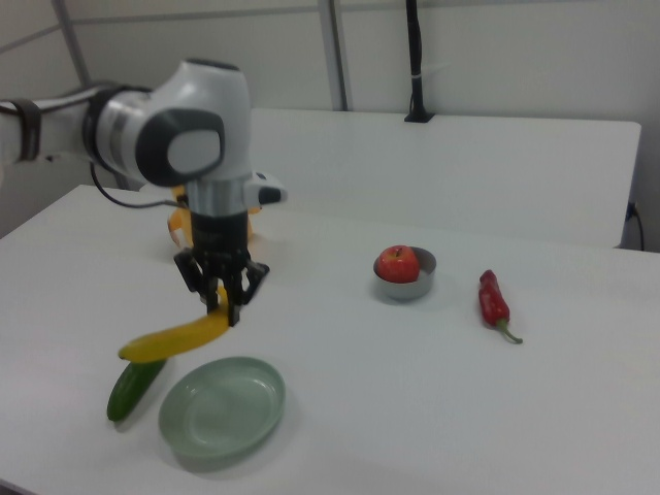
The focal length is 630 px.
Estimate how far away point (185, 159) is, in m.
0.689
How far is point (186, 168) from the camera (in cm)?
69.3
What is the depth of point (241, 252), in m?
0.832
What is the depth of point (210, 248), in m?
0.810
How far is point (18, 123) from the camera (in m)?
0.652
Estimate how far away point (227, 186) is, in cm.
77.0
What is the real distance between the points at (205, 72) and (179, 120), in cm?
7.2
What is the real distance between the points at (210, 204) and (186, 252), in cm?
12.2
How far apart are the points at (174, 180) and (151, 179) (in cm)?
2.6
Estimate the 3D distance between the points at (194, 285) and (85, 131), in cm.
26.3
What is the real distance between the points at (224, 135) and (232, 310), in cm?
26.0
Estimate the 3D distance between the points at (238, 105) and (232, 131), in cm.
3.1
